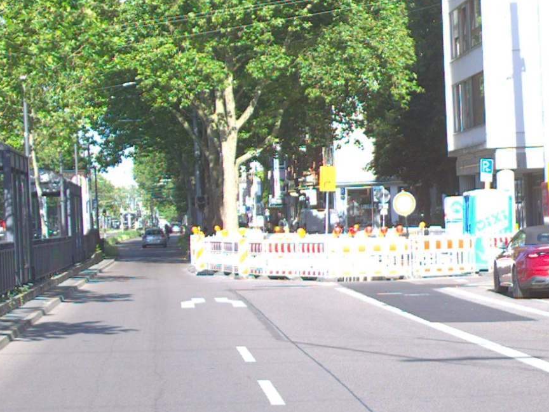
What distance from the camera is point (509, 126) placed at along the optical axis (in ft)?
240

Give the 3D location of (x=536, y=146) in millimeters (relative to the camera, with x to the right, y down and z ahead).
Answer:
(8842, -1997, 73278)

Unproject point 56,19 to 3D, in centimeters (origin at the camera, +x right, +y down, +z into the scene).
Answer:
(-337, -287, 3389)

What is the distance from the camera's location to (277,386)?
68.8ft

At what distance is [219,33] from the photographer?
3131 inches

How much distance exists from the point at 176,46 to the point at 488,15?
11347 millimetres

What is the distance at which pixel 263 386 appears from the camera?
824 inches

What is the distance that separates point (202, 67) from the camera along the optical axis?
80010 millimetres

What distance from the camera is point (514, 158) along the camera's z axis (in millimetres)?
73682

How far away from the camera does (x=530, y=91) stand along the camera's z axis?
73.3m

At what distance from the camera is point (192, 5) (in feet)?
261

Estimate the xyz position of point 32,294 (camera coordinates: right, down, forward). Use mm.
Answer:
(-4370, 1588, 39455)

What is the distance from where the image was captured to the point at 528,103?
73.3 metres
